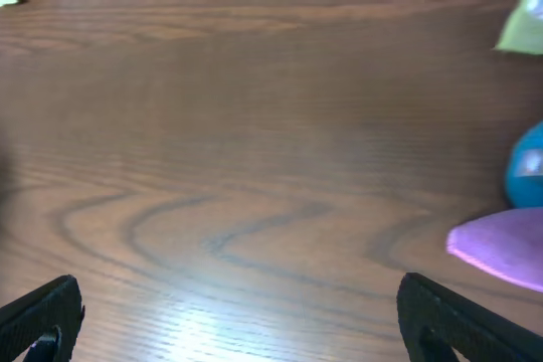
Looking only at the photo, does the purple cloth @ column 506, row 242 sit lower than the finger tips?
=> No.
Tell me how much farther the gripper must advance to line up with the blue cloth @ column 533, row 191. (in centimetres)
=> Close to 13.5 cm.
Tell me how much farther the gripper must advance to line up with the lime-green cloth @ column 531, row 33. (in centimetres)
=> Close to 19.7 cm.
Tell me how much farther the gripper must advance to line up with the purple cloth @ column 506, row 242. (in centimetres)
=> Close to 11.1 cm.
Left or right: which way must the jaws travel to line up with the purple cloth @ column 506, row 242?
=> Should be right.
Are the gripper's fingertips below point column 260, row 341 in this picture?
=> No.
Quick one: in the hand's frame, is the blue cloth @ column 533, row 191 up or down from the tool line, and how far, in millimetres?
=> The up/down move of the end effector in its own frame that lines it up with the blue cloth @ column 533, row 191 is 32 mm down.
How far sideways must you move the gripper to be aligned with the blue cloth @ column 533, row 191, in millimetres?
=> Something like 212 mm to the right.
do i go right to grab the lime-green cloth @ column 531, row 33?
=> yes
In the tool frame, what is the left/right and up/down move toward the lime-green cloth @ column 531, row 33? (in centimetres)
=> Move 22.2 cm to the right and 7.0 cm up.
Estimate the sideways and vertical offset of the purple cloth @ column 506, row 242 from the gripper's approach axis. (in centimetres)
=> The in-plane displacement from the gripper axis to the purple cloth @ column 506, row 242 amounts to 18.3 cm to the right and 5.8 cm down.
